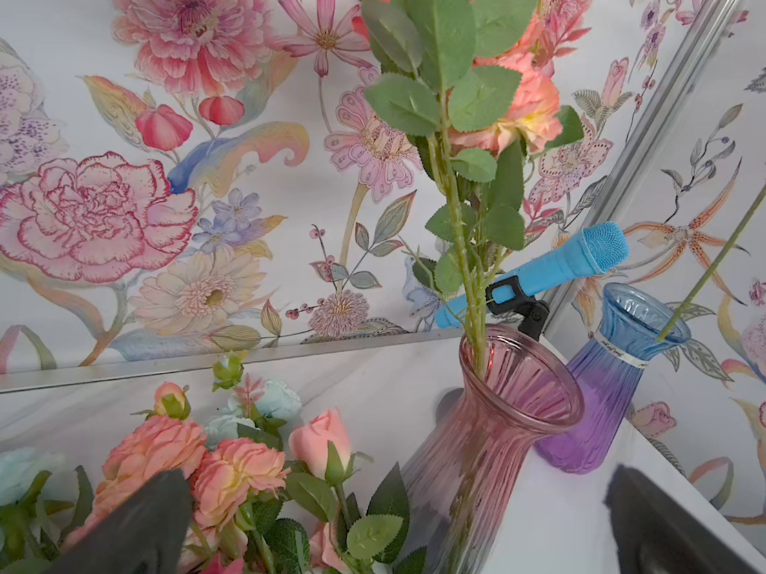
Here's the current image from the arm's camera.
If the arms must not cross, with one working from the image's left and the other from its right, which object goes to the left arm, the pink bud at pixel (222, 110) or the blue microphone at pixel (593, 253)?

the pink bud

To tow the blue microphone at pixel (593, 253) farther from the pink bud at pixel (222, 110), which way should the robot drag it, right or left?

right

